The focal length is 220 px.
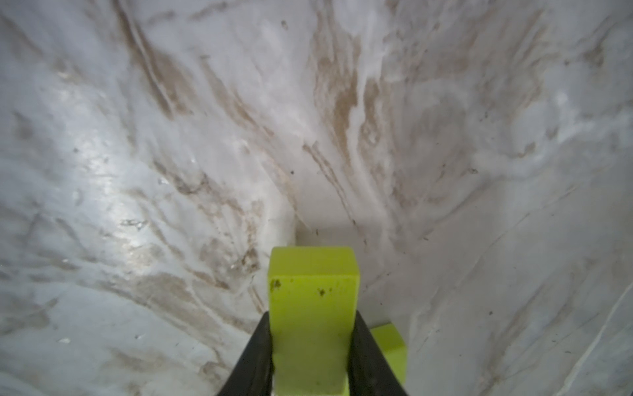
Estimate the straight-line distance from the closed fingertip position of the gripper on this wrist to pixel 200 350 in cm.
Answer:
5.8

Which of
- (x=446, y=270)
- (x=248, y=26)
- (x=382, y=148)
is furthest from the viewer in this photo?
(x=446, y=270)

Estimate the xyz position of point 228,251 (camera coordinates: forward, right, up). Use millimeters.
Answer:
(94, -35, -22)

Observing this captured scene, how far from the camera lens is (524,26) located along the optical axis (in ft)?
0.295

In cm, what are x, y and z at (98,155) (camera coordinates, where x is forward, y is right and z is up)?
(7.4, -7.1, 1.3)

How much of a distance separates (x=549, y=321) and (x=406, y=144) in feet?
0.581

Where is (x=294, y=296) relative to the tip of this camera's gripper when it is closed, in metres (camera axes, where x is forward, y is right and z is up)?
(-0.023, -0.006, 0.020)

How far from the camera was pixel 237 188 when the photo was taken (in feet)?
0.284

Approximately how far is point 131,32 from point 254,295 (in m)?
0.100

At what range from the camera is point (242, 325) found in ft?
0.351

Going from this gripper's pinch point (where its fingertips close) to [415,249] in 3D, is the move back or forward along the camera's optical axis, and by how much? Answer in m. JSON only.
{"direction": "forward", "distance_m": 0.019}

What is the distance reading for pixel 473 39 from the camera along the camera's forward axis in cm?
8.7

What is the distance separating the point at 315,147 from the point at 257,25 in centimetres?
4.2

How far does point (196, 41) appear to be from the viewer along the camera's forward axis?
0.230ft

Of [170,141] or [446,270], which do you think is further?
[446,270]

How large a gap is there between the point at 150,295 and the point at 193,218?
0.038 m

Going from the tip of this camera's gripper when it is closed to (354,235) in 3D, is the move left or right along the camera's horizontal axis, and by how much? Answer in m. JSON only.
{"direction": "right", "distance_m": 0.019}

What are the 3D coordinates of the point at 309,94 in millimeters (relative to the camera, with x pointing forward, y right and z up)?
(81, -1, 35)

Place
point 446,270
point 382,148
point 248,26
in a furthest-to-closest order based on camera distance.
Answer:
point 446,270, point 382,148, point 248,26

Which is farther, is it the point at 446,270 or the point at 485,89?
the point at 446,270

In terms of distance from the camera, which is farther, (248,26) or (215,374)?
(215,374)

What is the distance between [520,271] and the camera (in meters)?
0.135

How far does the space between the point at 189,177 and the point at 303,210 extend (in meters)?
0.045

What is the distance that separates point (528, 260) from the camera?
13.4 cm

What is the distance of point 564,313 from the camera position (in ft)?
0.518

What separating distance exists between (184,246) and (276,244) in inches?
1.45

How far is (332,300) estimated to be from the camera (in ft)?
0.241
